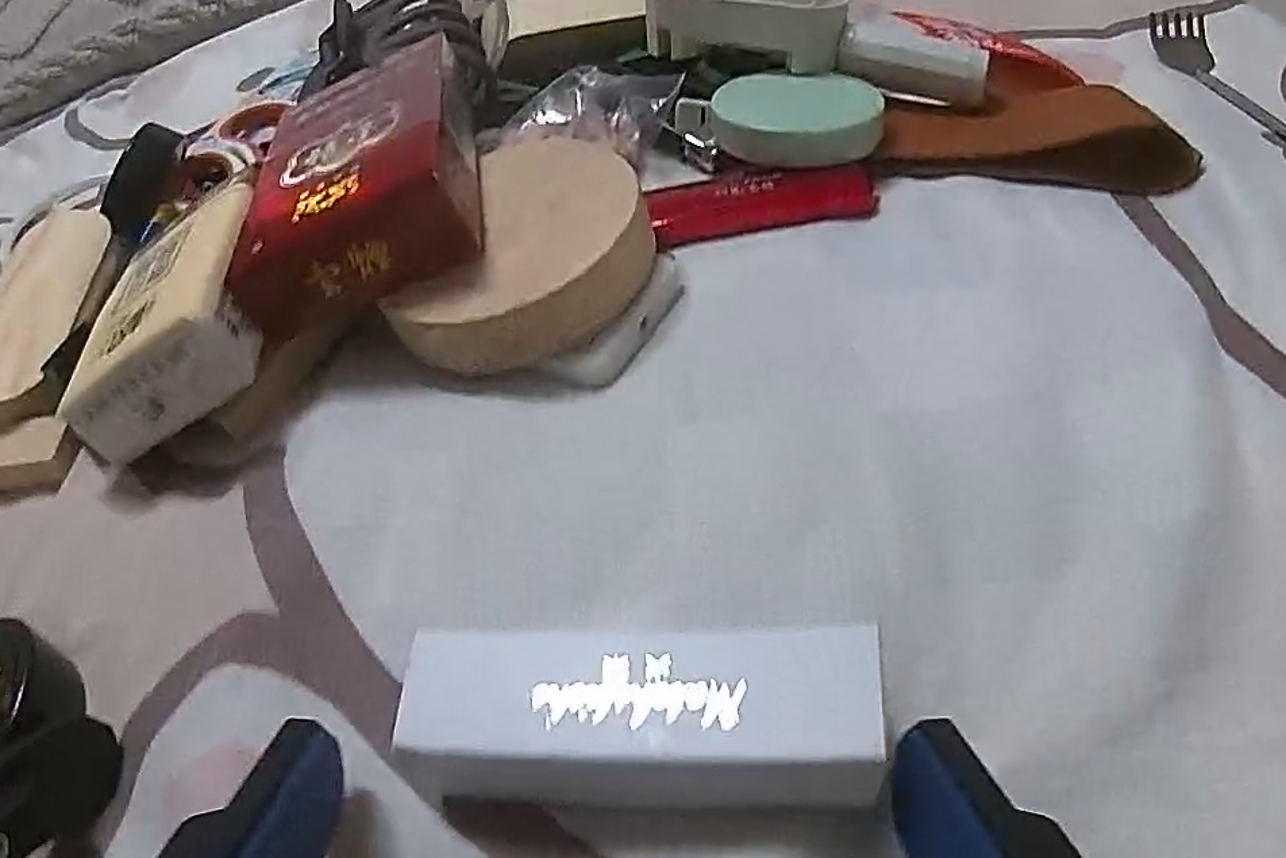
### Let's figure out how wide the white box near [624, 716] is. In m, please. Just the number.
0.023

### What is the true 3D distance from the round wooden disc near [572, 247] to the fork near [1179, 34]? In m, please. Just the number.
0.266

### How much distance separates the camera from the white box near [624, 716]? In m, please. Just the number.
0.103

